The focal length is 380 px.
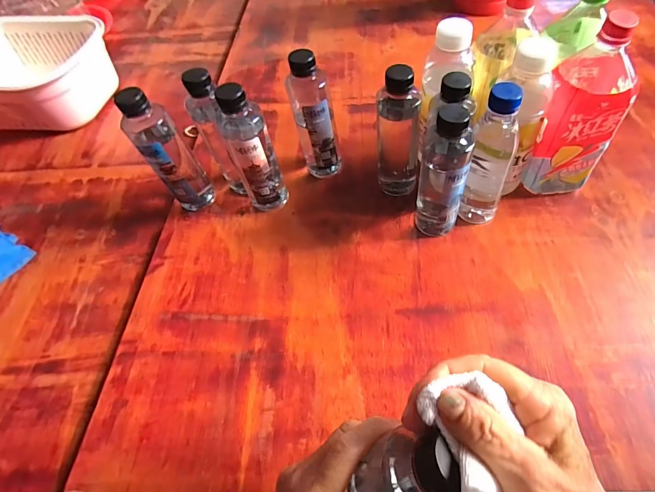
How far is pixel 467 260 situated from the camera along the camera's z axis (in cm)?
45.7

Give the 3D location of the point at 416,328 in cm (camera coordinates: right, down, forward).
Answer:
(10.3, 9.5, 42.1)

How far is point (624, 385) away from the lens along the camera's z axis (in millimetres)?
350

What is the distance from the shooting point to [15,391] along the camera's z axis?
484 mm

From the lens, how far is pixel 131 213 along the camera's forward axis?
61.9 cm

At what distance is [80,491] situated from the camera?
1.280 feet

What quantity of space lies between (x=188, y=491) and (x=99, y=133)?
2.121 ft

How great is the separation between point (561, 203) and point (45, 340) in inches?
27.32

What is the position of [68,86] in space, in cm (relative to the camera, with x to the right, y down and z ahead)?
(-42.5, -26.6, 68.2)

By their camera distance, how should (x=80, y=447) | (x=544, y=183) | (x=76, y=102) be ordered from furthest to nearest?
(x=76, y=102) → (x=544, y=183) → (x=80, y=447)

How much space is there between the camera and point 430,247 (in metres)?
0.478

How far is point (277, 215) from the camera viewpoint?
1.805 feet

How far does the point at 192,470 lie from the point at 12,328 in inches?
12.95

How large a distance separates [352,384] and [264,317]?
134 millimetres

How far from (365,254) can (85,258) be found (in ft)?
1.330

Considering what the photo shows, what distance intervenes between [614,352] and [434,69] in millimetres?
382

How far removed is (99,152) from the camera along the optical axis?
721 mm

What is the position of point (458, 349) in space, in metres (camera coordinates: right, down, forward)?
(0.146, 0.114, 0.400)

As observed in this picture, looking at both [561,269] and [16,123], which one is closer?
[561,269]

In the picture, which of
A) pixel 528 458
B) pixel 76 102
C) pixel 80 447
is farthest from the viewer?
pixel 76 102

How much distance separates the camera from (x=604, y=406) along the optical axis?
34.5 cm

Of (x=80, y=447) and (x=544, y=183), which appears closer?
(x=80, y=447)

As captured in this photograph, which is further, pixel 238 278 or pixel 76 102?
pixel 76 102
